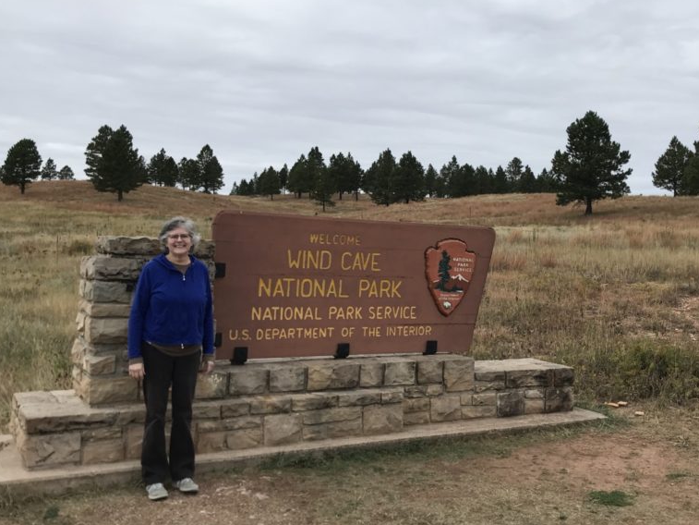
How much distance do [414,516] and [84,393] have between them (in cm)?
264

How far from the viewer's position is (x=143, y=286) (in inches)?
199

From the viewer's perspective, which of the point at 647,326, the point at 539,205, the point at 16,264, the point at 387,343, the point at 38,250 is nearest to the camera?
the point at 387,343

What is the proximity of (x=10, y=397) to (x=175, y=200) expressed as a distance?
72.7 m

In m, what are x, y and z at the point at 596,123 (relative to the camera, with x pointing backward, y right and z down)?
(-53.87, 19.15, -10.76)

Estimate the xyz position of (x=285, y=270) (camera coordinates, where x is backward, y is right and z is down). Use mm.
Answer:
(-6241, -549, 67)

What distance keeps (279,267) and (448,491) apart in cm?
231

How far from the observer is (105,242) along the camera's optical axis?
17.7 ft

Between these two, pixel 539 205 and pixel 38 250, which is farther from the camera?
pixel 539 205

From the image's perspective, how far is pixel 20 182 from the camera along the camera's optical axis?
72.6 meters

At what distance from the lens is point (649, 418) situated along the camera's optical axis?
24.6ft

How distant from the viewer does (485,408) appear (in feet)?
23.5

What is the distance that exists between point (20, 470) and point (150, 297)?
1530 millimetres

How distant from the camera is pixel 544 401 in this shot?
7.43 meters

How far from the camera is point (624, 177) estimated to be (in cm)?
5465

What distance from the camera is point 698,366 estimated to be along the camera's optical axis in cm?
863

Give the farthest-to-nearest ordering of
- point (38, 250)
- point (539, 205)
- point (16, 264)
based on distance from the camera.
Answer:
point (539, 205), point (38, 250), point (16, 264)

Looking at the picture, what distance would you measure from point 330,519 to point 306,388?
1.56 m

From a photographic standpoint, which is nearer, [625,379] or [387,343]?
[387,343]

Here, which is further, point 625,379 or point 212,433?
point 625,379

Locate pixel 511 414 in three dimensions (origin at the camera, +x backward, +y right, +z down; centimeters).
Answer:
(-729, 167, 156)

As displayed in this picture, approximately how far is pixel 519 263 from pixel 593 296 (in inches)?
175

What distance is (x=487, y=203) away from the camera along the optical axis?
6918 centimetres
